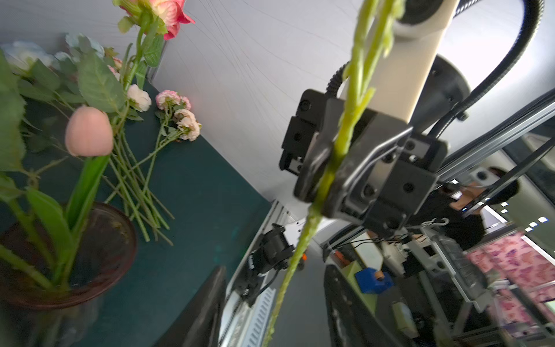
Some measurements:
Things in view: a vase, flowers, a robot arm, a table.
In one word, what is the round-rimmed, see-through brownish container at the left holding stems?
Vase
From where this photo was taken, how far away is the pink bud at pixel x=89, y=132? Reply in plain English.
Roughly 6.8 in.
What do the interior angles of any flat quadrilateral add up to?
They add up to 360 degrees.
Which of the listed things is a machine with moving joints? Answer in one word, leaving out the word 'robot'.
Arm
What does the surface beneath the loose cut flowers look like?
It is a flat, dark green surface.
